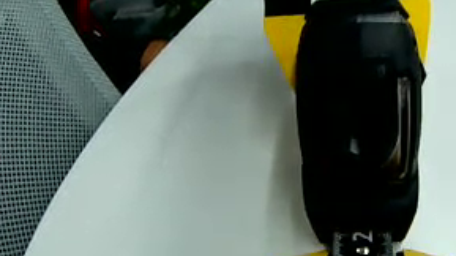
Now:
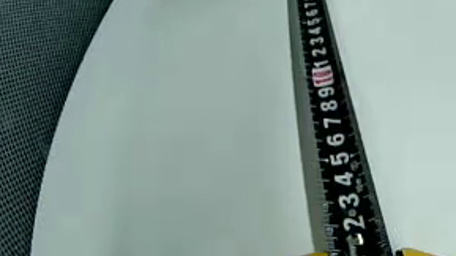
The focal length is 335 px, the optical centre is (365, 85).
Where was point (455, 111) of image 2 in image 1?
out of view
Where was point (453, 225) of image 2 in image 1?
out of view
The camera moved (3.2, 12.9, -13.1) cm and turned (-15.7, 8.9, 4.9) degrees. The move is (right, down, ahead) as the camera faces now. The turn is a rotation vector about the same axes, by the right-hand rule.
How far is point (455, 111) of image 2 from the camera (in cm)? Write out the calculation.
Same point in image 1: out of view, so can't triangulate
Estimated depth ≈ 18.2 cm
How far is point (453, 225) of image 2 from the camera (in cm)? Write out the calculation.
Same point in image 1: out of view, so can't triangulate
Estimated depth ≈ 14.0 cm
